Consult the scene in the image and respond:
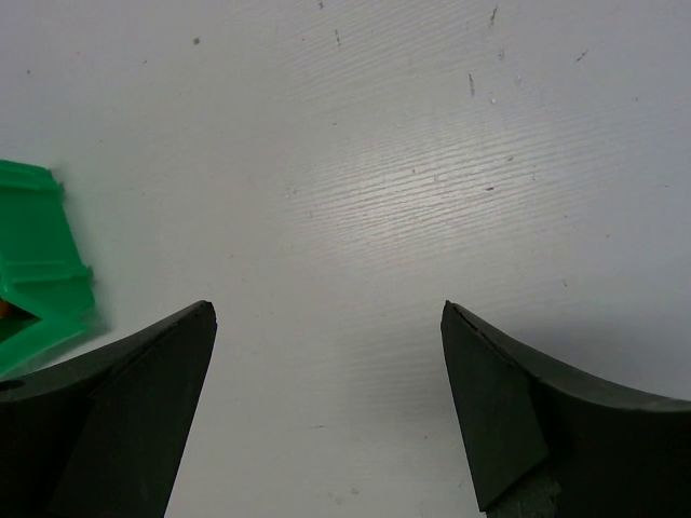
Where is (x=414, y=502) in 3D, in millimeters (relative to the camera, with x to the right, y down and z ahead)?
(48, 166, 294)

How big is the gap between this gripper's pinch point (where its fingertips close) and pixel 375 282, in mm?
153

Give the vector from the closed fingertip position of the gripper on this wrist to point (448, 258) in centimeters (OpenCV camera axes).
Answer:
(7.5, -2.1, 13.2)

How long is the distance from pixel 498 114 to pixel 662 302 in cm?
14.7

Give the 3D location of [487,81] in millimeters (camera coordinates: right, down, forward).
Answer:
(91, -118, 269)

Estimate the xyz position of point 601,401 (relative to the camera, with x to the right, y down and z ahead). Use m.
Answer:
(0.041, 0.022, 0.067)

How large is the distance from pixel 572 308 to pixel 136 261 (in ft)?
1.15

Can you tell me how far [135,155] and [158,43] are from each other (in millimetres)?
98

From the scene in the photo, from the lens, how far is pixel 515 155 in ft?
0.87

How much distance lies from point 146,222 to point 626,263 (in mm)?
366

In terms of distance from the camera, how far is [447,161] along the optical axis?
0.28m

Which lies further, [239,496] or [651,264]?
[239,496]

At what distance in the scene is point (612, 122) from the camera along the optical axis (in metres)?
0.25

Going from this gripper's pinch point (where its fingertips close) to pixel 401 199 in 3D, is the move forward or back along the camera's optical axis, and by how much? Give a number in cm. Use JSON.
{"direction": "forward", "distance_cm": 14.2}

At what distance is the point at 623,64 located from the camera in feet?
0.80

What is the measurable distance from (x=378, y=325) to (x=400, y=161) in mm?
115

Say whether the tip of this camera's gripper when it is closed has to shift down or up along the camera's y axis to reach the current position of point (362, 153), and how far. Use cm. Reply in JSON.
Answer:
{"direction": "up", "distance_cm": 9.6}

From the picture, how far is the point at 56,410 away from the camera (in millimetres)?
65

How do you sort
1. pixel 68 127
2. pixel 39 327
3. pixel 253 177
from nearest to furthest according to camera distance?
pixel 253 177, pixel 39 327, pixel 68 127

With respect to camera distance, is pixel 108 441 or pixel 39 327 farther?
pixel 39 327

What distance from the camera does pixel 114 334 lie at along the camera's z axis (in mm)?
389

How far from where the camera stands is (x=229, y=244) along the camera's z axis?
13.47 inches

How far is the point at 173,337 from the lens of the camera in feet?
0.36

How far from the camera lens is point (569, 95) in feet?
0.83

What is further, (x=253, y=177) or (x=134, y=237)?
(x=134, y=237)

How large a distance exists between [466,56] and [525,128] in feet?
0.20

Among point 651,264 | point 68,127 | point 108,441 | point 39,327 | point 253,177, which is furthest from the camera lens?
point 68,127
